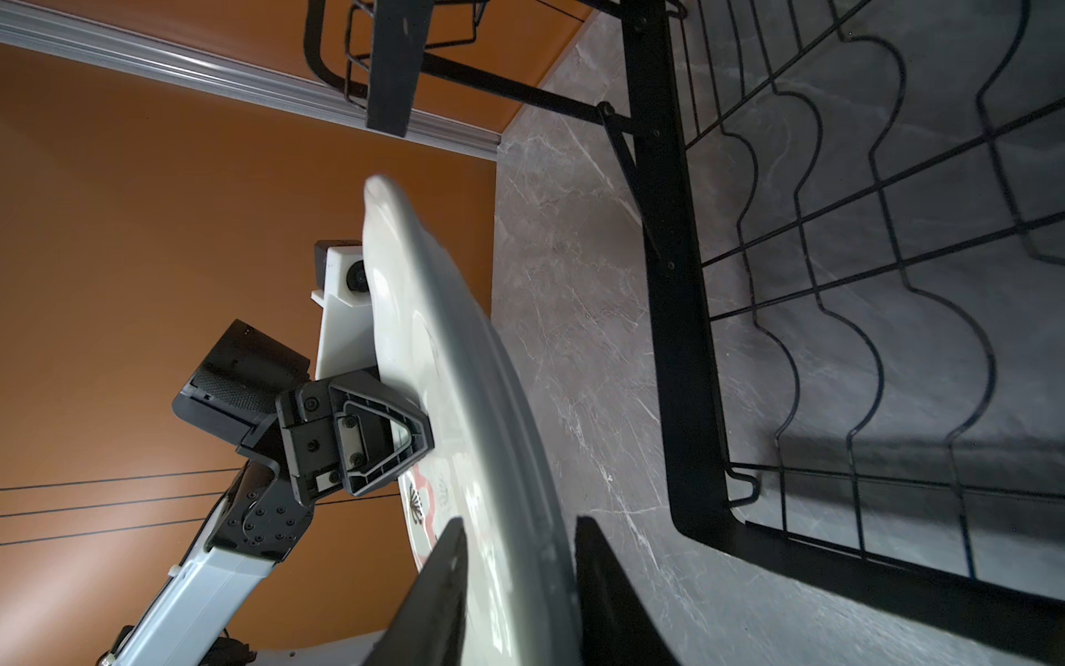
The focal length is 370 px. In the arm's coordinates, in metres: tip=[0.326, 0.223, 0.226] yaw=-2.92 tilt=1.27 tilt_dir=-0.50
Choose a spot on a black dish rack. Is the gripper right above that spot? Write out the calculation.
Black dish rack: pixel (959, 606)
Going straight down, the gripper lands at: (926, 476)
Gap right in the picture ≈ 0.019 m
Gap up in the picture ≈ -0.034 m
Picture right, in the arm's axes = (cos(yaw), sin(yaw)) = (cos(-2.92), sin(-2.92)) = (-0.976, -0.220)
Picture up, in the arm's axes = (-sin(yaw), cos(yaw)) = (0.220, -0.976)
Move = gap right × picture right + gap up × picture up = 0.019 × (-0.976, -0.220) + (-0.034) × (0.220, -0.976) = (-0.026, 0.029) m
Target = tip + move = (0.326, 0.223) + (-0.026, 0.029) = (0.300, 0.252) m
Distance to move = √((-0.026)² + 0.029²) = 0.039 m
Lined up (within 0.02 m)? 0.039 ≥ 0.02, so no
